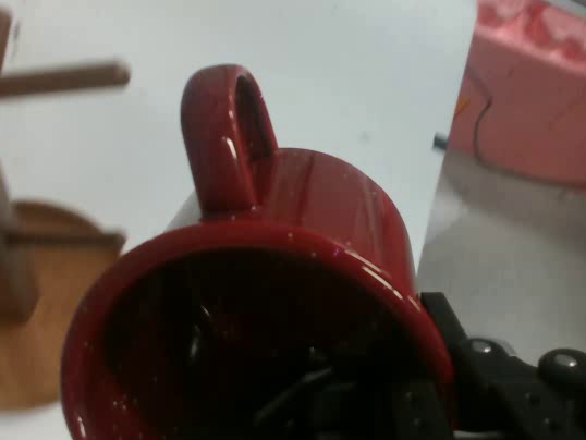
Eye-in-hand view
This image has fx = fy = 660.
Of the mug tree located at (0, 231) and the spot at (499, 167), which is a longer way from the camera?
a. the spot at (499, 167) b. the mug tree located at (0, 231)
a
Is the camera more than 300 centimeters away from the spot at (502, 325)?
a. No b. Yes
a
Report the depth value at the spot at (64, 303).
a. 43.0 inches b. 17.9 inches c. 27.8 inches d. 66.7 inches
b
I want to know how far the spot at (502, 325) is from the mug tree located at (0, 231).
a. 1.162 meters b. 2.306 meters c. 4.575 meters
a
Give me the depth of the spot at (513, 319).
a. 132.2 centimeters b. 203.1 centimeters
a
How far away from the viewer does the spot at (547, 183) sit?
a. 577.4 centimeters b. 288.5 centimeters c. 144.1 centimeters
c
